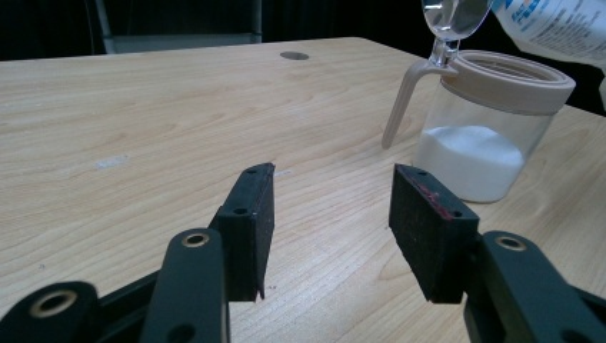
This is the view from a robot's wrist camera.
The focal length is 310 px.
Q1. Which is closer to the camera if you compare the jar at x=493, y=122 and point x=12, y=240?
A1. point x=12, y=240

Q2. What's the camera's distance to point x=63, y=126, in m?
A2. The depth is 0.263m.

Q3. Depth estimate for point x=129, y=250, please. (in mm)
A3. 167mm, roughly.

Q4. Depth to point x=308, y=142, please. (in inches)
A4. Roughly 11.2in from the viewpoint.

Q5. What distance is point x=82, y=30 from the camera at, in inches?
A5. About 53.5in from the camera.

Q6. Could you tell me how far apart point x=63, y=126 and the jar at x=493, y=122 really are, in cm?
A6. Just about 33.5cm.

